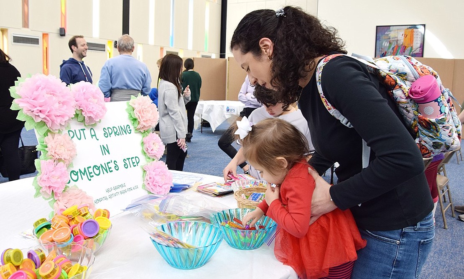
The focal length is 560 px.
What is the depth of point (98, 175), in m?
2.09
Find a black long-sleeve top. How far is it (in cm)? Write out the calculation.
Position in the image: (386, 143)
Endpoints: (325, 65), (404, 226)
Apparent size = √((404 - 325)² + (226 - 65)²) = 179 px
True size ≈ 51.8 cm
Distance = focal length × true size / apparent size = 560 × 51.8 / 179 = 162.1 cm
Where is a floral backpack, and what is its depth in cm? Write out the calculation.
Position in the image: (406, 105)
Endpoints: (337, 54), (459, 137)
Apparent size = √((459 - 337)² + (137 - 54)²) = 148 px
True size ≈ 44.2 cm
Distance = focal length × true size / apparent size = 560 × 44.2 / 148 = 167.2 cm
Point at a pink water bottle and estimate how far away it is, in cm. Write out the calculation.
Position in the image: (427, 96)
Endpoints: (421, 76), (434, 118)
Apparent size = √((434 - 421)² + (118 - 76)²) = 44 px
True size ≈ 12.6 cm
Distance = focal length × true size / apparent size = 560 × 12.6 / 44 = 160.4 cm
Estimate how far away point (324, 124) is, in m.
1.70
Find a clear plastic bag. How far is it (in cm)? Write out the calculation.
Position in the image: (174, 208)
Endpoints: (126, 208), (227, 207)
Apparent size = √((227 - 126)² + (208 - 207)²) = 101 px
True size ≈ 36.9 cm
Distance = focal length × true size / apparent size = 560 × 36.9 / 101 = 204.6 cm
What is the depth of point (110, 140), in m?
2.18
